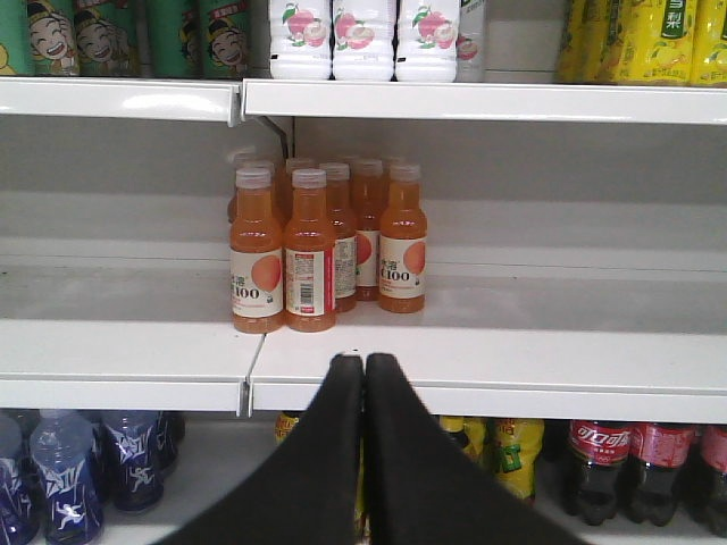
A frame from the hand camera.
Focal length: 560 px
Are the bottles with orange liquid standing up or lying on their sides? Standing up
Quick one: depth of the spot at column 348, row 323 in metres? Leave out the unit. 0.72
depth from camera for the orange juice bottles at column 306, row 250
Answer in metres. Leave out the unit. 0.66
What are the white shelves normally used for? They are used for holding and displaying goods.
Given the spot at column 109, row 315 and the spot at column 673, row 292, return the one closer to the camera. spot at column 109, row 315
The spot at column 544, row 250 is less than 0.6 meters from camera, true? No.
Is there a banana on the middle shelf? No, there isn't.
